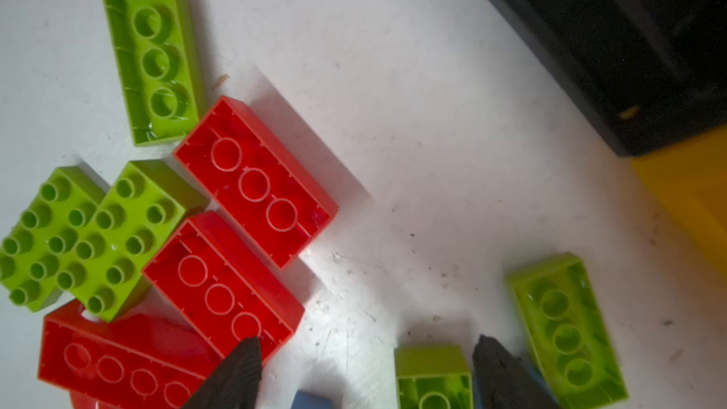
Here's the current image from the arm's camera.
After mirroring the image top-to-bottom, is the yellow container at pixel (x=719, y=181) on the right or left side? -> right
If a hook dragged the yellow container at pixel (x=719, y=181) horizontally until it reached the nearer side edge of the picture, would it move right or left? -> right
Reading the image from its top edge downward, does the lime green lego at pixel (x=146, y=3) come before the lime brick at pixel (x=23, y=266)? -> yes
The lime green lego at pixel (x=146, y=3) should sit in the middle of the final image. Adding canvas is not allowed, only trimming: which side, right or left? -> right
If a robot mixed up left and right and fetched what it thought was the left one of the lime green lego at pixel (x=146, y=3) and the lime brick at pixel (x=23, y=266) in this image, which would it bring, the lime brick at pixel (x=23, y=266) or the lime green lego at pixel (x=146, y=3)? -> the lime green lego
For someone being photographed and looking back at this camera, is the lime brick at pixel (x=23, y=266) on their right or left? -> right
